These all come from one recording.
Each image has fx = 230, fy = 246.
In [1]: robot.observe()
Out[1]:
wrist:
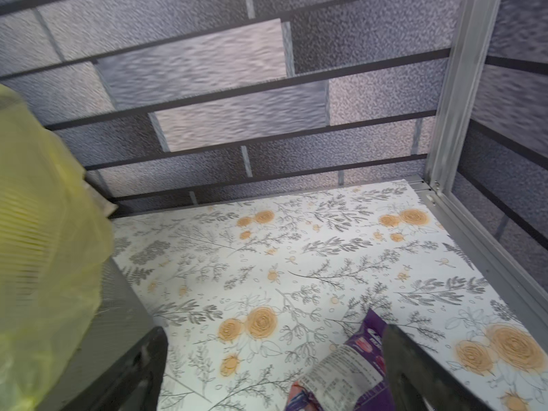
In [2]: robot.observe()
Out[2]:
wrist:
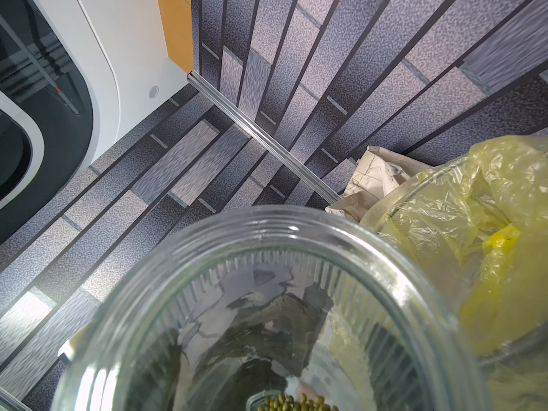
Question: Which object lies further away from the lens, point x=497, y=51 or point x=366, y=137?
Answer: point x=366, y=137

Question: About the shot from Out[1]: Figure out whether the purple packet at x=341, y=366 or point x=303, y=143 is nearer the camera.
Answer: the purple packet at x=341, y=366

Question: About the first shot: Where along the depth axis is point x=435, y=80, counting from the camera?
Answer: 43.1 centimetres

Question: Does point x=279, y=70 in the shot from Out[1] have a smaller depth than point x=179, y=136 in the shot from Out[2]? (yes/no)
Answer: yes

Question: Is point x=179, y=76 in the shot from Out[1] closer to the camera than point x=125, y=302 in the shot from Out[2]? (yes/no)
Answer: no

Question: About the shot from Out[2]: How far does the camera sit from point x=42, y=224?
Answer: 65.9 centimetres

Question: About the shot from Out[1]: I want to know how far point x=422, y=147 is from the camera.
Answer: 49.8 centimetres

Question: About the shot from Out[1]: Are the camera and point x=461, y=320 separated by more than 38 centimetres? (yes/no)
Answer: no

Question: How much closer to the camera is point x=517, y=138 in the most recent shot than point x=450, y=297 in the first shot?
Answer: 5.6 centimetres

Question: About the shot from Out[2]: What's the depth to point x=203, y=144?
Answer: 86.5 centimetres

